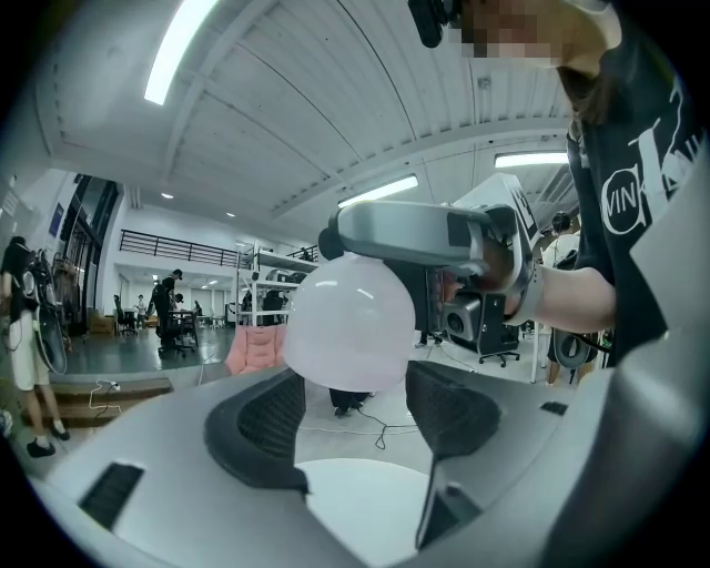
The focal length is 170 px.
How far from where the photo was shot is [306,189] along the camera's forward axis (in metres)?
2.397

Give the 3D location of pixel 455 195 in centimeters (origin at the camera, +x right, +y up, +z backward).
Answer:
(183.5, 162.5, -262.6)

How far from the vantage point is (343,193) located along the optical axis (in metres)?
2.563

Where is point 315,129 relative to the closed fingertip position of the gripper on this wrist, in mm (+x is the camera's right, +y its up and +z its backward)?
(-441, 1709, -1280)

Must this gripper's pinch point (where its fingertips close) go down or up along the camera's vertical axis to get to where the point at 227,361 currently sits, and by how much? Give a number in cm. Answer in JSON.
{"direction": "down", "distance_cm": 67.2}

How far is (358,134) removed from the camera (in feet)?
4.954

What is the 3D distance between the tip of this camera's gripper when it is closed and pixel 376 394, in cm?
209.4

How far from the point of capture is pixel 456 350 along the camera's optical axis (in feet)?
9.780

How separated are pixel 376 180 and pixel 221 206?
2.551 metres

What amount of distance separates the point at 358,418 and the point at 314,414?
443 millimetres

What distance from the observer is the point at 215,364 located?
70.63 inches

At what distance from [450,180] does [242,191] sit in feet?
10.924

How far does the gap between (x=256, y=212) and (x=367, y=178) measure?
2086 millimetres

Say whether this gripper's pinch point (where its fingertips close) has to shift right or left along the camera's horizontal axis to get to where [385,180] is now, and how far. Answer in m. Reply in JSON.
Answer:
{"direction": "right", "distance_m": 0.438}

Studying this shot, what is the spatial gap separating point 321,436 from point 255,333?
4.455 ft

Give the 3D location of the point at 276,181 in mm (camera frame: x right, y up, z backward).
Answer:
(-1177, 1519, -2126)

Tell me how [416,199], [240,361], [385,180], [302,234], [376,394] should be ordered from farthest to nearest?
[302,234] > [416,199] > [385,180] > [376,394] > [240,361]

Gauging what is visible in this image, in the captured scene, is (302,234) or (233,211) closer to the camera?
(233,211)

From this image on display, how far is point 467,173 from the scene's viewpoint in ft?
6.644

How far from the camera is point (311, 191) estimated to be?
93.77 inches

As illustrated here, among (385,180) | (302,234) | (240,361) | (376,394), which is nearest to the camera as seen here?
(240,361)

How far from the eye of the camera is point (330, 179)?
219.4cm

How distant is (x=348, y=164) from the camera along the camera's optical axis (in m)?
1.975

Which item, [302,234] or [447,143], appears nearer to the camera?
[447,143]

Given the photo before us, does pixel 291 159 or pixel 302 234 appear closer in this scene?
pixel 291 159

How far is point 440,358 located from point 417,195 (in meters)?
2.961

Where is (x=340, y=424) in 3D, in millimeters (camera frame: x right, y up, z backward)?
(-144, -1268, -1238)
